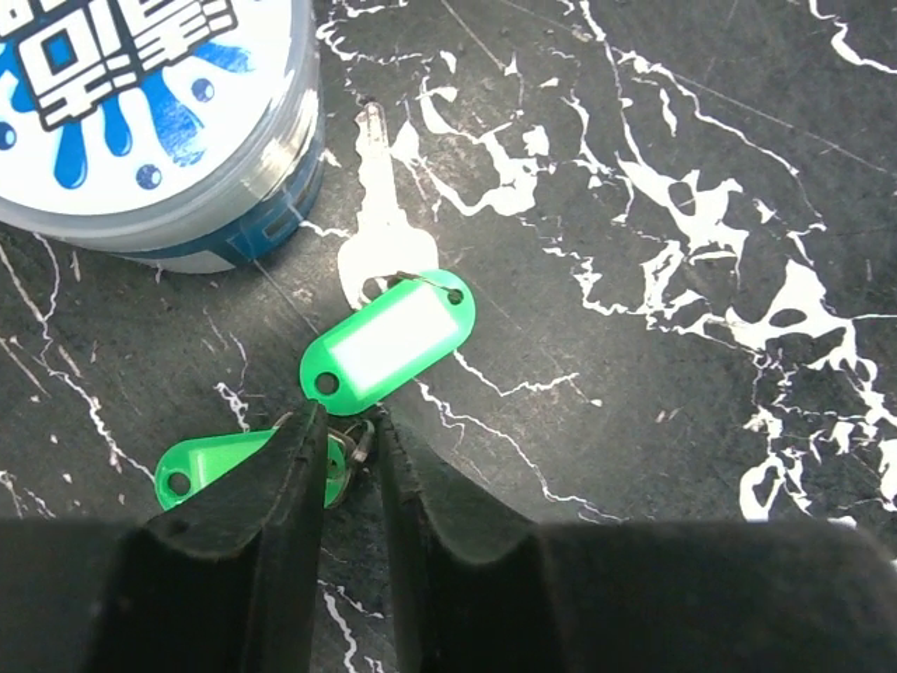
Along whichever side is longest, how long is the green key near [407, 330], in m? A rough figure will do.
0.05 m.
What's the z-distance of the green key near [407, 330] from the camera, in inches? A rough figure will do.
6 in.
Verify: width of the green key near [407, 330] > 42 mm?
No.
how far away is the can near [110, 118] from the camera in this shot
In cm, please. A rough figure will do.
9 cm.
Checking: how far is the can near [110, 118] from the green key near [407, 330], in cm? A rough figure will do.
9 cm.
